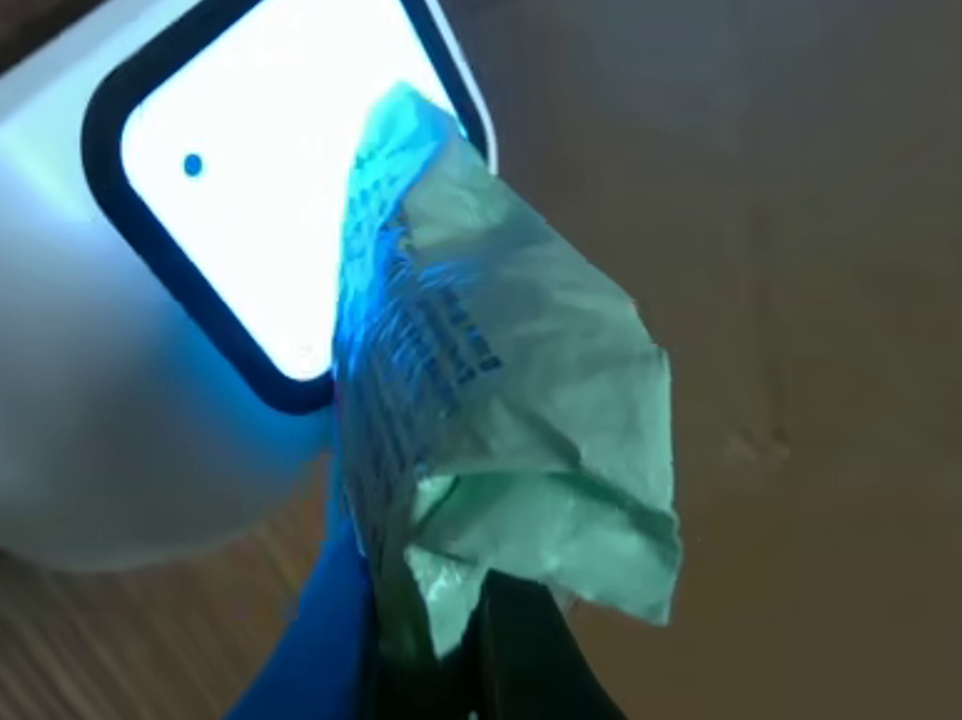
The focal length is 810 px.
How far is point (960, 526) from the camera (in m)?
0.218
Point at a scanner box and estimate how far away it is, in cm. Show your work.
Location: (36, 384)
Edge pixels: (14, 67), (289, 495)
Apparent span = √((289 − 14)² + (495 − 67)²) = 509 px
Real span ≈ 8.5 cm
Distance from the camera = focal length × real span / apparent span = 810 × 8.5 / 509 = 13.5 cm
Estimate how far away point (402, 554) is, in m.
0.074
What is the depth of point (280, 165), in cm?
14.1
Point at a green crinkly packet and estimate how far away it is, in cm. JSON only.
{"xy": [519, 409], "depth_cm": 7.8}
